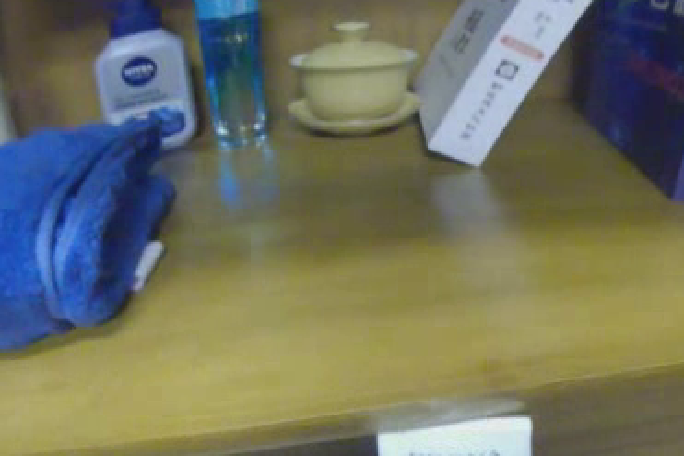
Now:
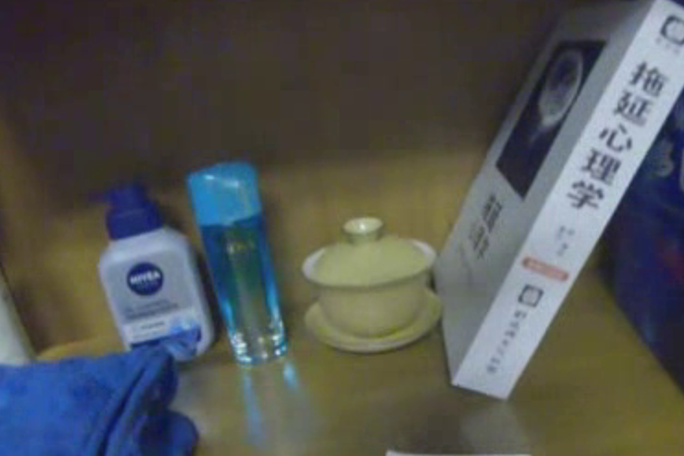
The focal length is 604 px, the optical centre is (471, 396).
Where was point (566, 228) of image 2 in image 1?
[544, 14]
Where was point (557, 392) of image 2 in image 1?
[527, 167]
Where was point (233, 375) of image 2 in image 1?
[212, 157]
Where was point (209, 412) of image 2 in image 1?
[187, 179]
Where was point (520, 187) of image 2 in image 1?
out of view
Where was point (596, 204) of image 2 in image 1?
out of view
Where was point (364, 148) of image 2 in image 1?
out of view
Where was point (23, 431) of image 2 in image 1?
[10, 166]
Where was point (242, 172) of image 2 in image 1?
out of view
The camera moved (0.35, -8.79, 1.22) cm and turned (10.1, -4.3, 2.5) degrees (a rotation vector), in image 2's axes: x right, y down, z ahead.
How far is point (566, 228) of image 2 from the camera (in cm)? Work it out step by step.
Same point in image 1: (544, 14)
Lens distortion: too large to triangulate
Depth ≈ 27.0 cm
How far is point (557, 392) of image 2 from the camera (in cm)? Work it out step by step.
Same point in image 1: (527, 167)
Lens distortion: too large to triangulate
Depth ≈ 33.1 cm
